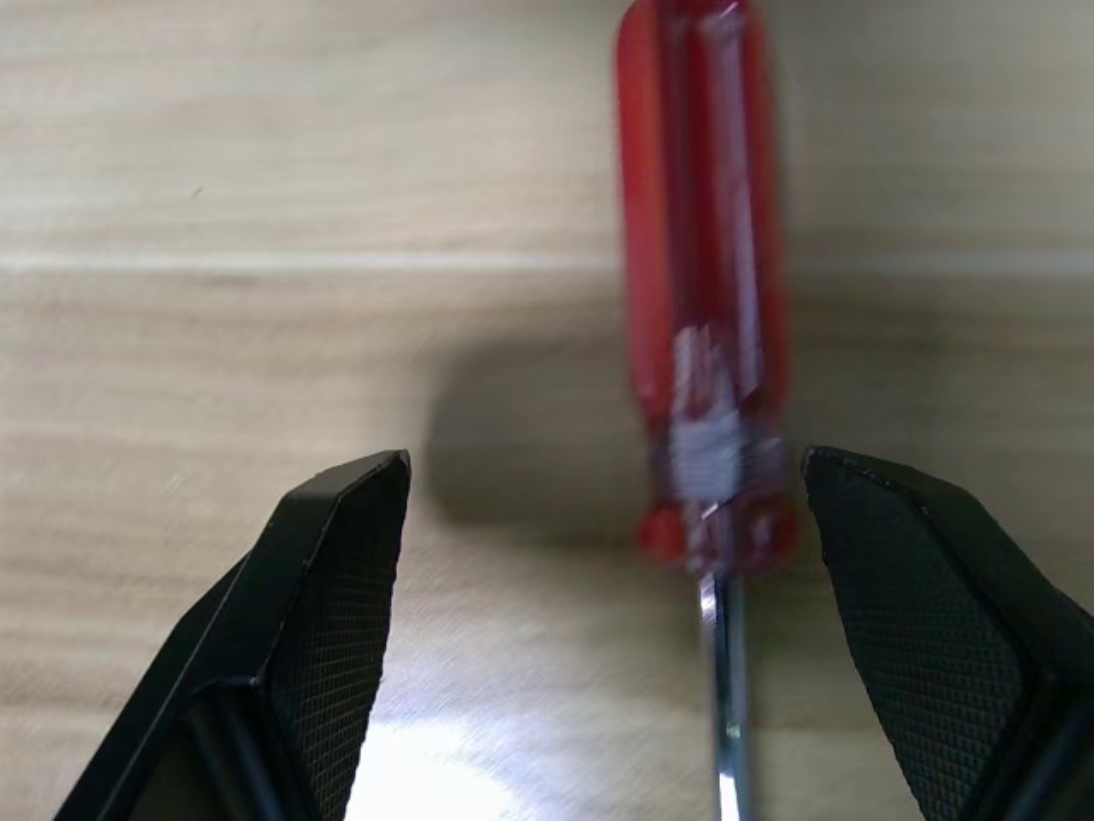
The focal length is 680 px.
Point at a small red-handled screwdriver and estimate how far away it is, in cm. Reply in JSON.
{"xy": [696, 137], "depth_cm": 9.6}
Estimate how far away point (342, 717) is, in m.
0.074
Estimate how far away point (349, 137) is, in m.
0.117
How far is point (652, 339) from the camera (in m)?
0.097
